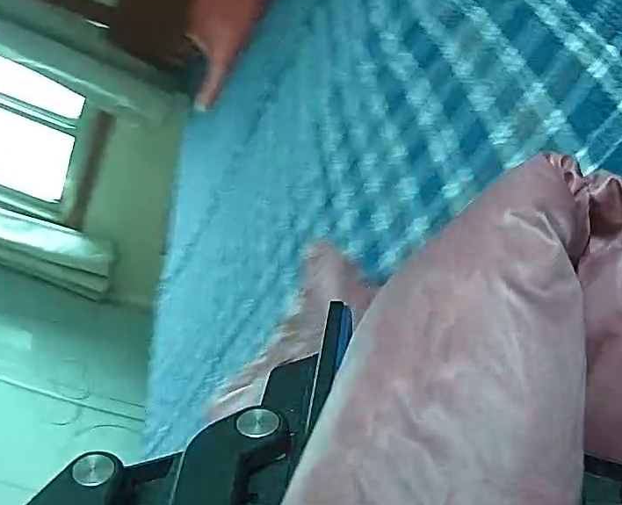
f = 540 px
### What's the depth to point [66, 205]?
~2.464 m

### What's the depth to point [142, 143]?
~2.131 m

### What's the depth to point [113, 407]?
~2.399 m

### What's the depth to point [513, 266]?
~0.086 m

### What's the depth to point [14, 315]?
~2.419 m

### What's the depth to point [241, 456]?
~0.081 m

